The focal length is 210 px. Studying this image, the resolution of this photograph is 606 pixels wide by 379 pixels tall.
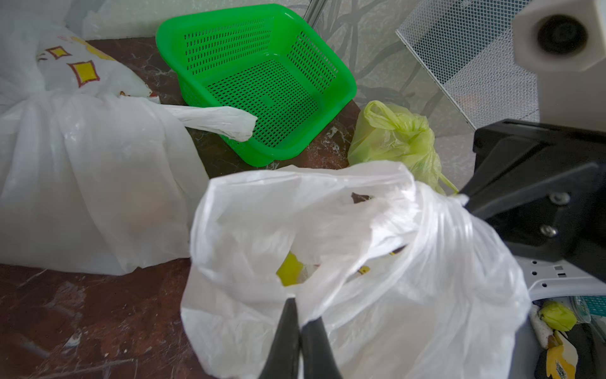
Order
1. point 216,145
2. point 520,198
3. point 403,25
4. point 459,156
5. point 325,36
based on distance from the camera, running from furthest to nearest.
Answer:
point 325,36 → point 459,156 → point 403,25 → point 216,145 → point 520,198

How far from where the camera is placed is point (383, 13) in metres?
0.60

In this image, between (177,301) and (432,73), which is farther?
(432,73)

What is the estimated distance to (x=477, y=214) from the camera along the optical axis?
0.383ft

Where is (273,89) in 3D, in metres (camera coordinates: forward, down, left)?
(0.504, -0.220, 0.067)

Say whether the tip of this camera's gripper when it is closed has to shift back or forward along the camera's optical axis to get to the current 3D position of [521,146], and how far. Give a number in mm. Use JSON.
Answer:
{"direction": "forward", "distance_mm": 34}

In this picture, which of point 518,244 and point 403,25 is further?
point 403,25

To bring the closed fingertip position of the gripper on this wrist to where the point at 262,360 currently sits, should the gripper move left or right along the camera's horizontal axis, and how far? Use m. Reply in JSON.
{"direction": "left", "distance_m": 0.028}

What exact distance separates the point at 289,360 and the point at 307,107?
21.09 inches

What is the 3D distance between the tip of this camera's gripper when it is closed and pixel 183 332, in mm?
242

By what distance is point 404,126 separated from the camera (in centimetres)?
45.4

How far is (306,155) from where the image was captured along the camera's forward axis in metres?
0.48

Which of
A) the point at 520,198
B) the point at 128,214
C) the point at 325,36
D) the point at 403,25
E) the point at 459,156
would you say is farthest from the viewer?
the point at 325,36

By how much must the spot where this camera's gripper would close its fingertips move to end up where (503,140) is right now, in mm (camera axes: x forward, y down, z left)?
(44, -80, -133)

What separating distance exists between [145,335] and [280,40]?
60.0 centimetres

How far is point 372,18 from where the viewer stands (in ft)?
2.03

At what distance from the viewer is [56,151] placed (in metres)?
0.17

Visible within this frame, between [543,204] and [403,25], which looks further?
[403,25]

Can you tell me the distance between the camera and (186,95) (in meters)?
0.36

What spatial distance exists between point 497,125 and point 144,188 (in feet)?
1.02

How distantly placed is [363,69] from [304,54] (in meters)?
0.25

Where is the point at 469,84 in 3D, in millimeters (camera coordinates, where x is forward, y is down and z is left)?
(483, -223, -384)

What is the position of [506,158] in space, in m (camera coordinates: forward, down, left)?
(0.130, -0.017, -0.125)

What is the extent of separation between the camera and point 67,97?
0.595 feet

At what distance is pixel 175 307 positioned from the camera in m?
0.26

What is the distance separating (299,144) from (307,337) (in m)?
0.29

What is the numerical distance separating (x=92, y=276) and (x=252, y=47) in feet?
1.58
